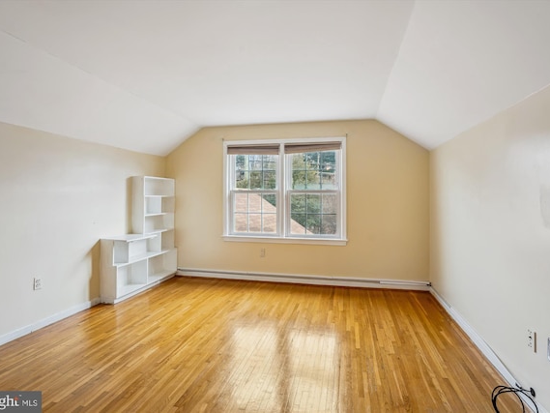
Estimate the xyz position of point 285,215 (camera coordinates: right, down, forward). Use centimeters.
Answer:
(16, 13, 463)

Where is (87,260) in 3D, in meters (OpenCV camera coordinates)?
(-2.16, 0.62, 3.62)

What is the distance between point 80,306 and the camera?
350 cm

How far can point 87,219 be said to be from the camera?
3639 millimetres

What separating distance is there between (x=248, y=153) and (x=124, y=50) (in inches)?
99.5

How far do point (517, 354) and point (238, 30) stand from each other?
2829 millimetres

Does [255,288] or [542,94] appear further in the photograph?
[255,288]

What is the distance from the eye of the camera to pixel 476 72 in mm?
1953

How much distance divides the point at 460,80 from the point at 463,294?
2.00m

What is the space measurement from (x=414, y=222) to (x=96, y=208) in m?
4.06

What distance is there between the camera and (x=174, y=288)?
436 cm

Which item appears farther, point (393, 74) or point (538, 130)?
point (393, 74)

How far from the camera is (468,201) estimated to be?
2817 millimetres

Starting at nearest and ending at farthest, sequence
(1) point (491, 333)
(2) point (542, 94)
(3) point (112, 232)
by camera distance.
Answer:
(2) point (542, 94), (1) point (491, 333), (3) point (112, 232)

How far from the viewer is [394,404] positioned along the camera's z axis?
6.12ft

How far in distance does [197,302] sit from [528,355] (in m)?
3.17

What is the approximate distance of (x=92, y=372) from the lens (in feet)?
7.43

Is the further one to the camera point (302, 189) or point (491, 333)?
point (302, 189)

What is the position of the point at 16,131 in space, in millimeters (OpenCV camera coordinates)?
(-2323, -679, 2852)

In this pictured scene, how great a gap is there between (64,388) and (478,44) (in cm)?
334

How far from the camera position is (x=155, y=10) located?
6.04 feet

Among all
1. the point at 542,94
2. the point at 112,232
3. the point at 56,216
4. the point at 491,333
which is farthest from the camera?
the point at 112,232

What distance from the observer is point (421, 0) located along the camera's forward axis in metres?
1.67
